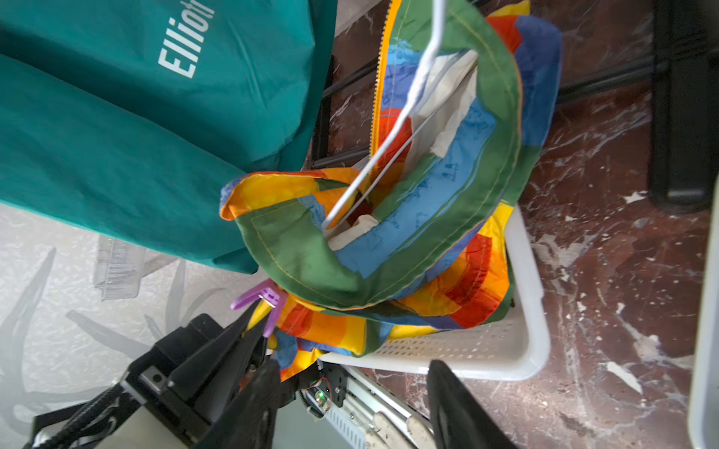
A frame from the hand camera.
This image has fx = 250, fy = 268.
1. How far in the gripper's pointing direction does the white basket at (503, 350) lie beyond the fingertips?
Approx. 0.106m
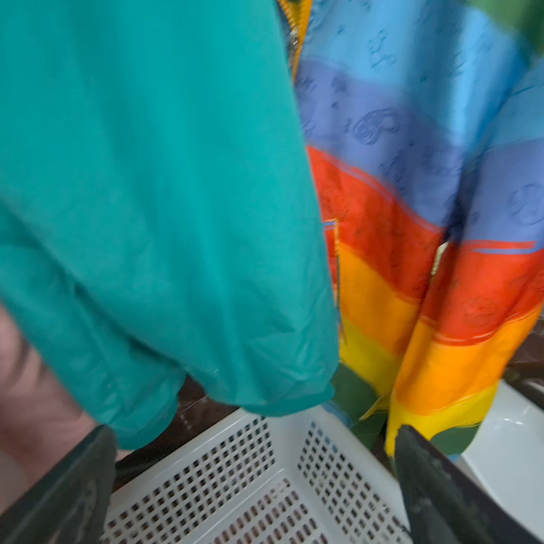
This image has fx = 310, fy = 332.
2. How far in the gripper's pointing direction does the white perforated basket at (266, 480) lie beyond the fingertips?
Approx. 0.161m
